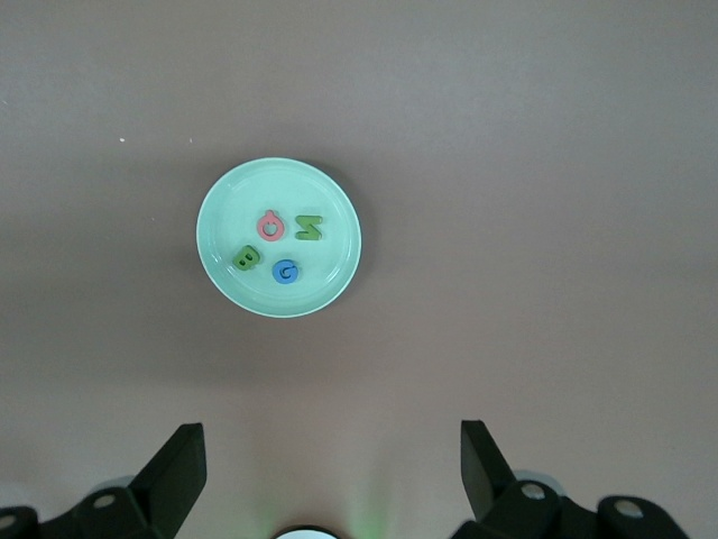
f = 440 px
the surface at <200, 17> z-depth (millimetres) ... 469
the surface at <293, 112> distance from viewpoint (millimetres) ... 500
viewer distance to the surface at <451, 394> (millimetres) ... 618
